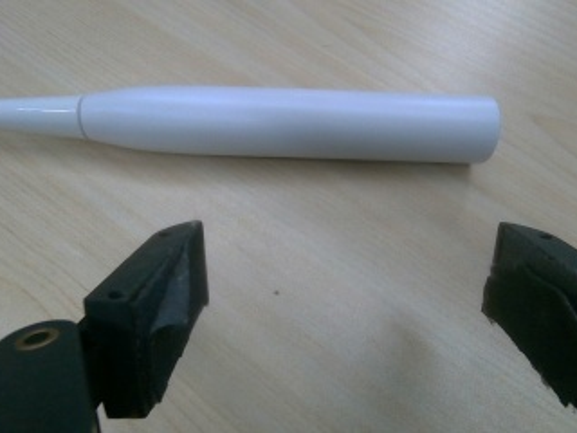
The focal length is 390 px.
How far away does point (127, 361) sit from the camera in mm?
66

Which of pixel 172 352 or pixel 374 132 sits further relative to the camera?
pixel 374 132

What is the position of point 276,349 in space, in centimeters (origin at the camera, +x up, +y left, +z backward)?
(-4.2, 0.4, -12.4)

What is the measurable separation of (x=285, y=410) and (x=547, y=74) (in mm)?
192

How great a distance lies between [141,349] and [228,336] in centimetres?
6.2

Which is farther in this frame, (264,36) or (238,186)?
(264,36)

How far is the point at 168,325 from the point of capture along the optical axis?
0.247ft

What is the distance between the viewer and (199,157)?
6.08 inches

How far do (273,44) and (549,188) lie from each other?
137 millimetres

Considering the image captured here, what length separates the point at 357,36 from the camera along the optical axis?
189mm

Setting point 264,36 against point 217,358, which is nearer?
point 217,358

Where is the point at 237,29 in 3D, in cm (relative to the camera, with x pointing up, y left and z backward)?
(8.9, 2.4, -18.7)

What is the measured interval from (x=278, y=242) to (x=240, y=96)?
0.054 m

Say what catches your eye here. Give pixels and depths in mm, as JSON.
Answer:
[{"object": "toothbrush handle", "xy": [291, 125], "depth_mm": 139}]

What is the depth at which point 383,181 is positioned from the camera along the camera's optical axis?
0.153 metres

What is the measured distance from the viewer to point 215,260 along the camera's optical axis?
0.136 m

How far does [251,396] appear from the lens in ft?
0.387

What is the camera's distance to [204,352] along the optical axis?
0.123m
